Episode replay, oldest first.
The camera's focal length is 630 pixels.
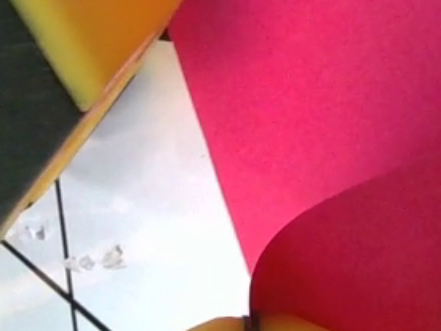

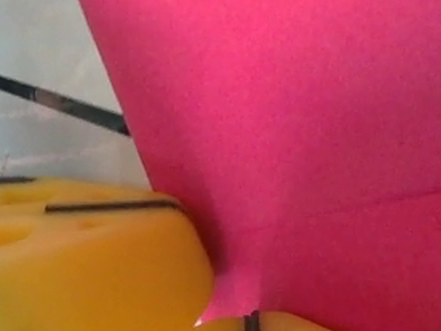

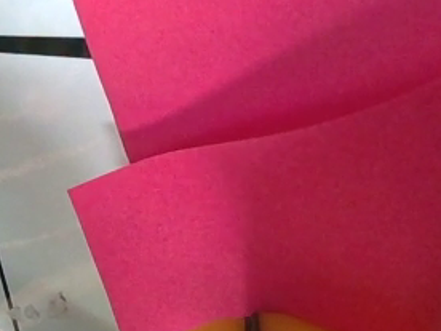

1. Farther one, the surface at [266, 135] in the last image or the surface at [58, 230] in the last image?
the surface at [58, 230] in the last image
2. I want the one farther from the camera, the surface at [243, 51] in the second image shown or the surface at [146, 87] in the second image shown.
the surface at [146, 87] in the second image shown
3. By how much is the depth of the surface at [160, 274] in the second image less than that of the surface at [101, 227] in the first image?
102 millimeters
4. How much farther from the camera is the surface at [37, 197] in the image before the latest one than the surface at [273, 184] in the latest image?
23 millimeters
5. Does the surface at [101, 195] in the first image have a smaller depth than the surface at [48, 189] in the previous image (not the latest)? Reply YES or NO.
NO
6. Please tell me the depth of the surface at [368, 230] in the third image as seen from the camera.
80 millimeters
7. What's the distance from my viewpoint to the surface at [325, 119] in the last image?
80 millimeters
